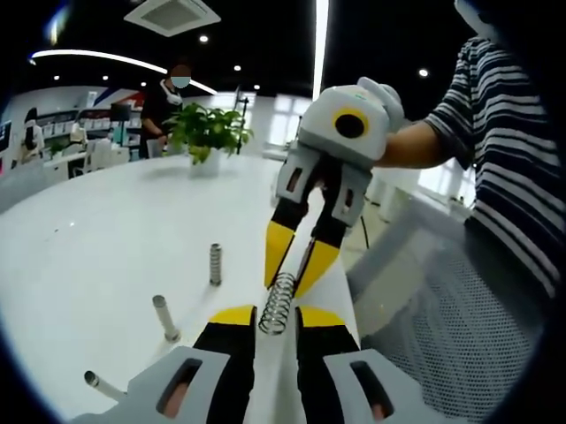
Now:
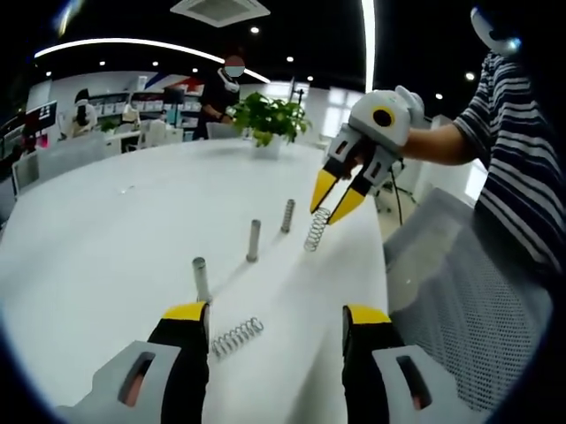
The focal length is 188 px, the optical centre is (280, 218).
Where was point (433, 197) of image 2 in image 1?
[409, 213]
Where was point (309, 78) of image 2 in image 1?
[256, 86]
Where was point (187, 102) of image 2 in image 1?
[133, 118]
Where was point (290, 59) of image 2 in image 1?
[237, 68]
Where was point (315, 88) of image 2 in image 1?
[261, 97]
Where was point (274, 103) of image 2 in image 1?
[212, 114]
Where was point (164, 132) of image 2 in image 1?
[109, 152]
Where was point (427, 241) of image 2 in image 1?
[403, 267]
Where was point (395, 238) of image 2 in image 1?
[361, 265]
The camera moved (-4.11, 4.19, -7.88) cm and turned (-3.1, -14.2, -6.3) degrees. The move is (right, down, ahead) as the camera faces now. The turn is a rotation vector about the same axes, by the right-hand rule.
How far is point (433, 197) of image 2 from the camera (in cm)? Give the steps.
Match in image 1: (409, 213)
Lens distortion: too large to triangulate
Depth by eye ≈ 26.5 cm
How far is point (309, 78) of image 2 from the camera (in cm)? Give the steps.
Match in image 1: (256, 86)
Lens distortion: too large to triangulate
Depth by eye ≈ 364.3 cm
